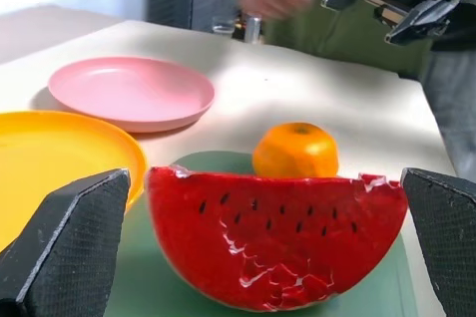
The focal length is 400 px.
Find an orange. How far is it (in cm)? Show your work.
Pixel: (293, 151)
Endpoints: (254, 150), (337, 150)
Size in pixels = 337 − 254 = 83 px
Physical size ≈ 7.0 cm
Distance = focal length × physical size ÷ size in pixels = 400 × 7.0 ÷ 83 = 33.7 cm
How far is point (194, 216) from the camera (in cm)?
21.9
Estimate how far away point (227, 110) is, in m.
0.50
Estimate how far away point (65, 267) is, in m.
0.07
